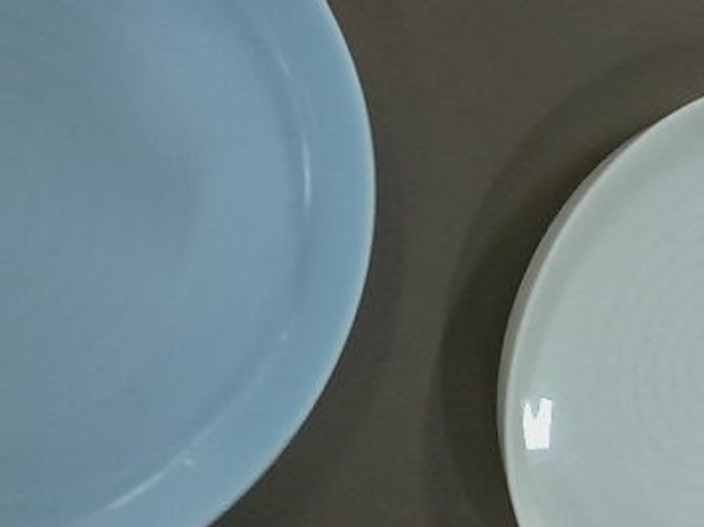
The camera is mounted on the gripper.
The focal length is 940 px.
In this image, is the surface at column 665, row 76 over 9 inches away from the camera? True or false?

true

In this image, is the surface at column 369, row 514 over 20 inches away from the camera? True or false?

false

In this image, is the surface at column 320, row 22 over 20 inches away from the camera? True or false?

false

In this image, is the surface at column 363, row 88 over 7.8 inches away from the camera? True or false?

true

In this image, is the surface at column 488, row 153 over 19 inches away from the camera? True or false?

false

